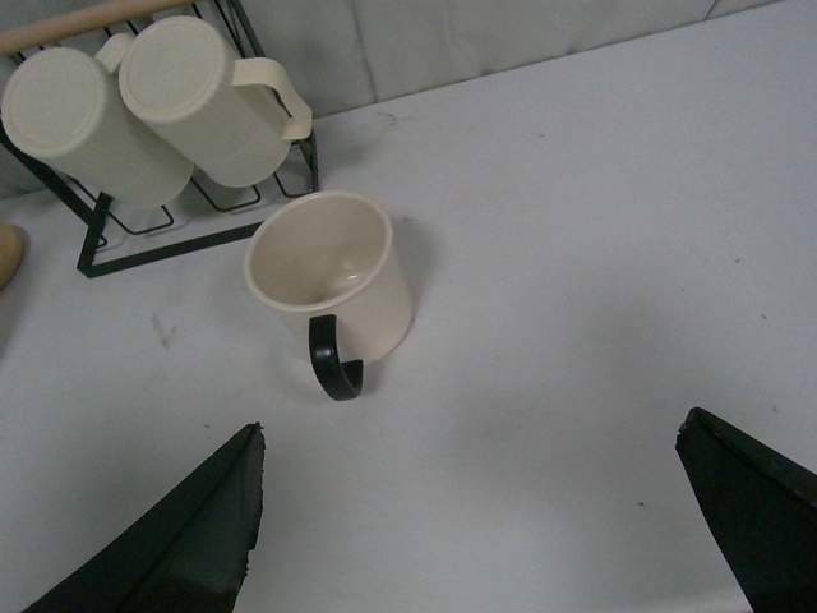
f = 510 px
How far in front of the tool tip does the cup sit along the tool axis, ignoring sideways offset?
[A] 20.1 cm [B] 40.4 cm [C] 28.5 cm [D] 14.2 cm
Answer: C
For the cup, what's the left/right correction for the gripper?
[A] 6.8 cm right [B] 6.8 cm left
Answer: B
